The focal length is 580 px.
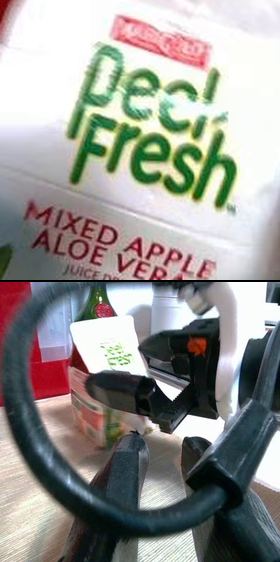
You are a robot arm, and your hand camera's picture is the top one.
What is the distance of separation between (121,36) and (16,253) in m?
0.045

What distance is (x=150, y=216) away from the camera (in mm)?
108

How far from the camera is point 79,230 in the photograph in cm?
10.9

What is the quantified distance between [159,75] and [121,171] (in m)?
0.019

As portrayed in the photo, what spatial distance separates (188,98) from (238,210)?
0.075 feet

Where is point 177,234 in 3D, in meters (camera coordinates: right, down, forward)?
(0.007, 0.017, 0.109)

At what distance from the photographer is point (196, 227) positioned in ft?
0.358

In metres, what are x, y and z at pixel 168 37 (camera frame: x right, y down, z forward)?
(0.005, -0.018, 0.105)

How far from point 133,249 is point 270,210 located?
0.086 ft

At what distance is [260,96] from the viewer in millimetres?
107

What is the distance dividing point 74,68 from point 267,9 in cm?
3.7

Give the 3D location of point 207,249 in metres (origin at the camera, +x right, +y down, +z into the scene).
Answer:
(0.012, 0.020, 0.110)

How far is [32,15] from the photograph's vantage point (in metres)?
0.106

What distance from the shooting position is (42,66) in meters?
0.104

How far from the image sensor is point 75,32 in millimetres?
104

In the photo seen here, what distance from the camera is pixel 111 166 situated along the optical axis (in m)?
0.108

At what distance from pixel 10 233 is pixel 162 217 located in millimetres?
28

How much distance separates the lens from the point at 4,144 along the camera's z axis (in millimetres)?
103
